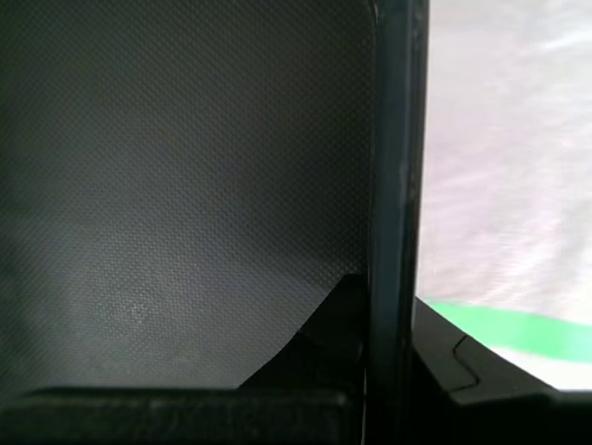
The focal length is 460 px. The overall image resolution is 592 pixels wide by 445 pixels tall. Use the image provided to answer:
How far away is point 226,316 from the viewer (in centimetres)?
15.8

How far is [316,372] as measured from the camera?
62 mm

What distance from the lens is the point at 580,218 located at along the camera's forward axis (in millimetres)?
199

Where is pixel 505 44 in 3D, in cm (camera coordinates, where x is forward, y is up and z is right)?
(19.1, 7.6, 9.0)

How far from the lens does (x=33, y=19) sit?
0.147 meters

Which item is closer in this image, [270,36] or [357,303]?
[357,303]

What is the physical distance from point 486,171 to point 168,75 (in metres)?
0.140

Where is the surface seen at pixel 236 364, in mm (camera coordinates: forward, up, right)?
(162, -49, -20)

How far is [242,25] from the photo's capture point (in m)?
0.134

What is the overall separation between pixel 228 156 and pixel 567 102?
149 mm

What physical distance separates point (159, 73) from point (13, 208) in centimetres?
7.2

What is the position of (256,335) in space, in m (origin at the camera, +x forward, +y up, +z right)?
(0.157, -0.038, -0.013)

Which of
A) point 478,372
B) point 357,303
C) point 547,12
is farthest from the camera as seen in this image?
point 547,12

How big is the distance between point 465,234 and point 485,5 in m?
0.100

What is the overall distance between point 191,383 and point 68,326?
1.93 inches

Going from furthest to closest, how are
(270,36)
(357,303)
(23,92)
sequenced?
(23,92), (270,36), (357,303)

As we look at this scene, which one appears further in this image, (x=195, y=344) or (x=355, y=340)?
(x=195, y=344)

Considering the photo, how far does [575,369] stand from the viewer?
21.2 cm

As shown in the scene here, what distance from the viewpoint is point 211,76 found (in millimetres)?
140

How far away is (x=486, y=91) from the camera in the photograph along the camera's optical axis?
0.196 m

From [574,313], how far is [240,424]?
0.717 feet

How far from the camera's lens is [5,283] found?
0.570 feet
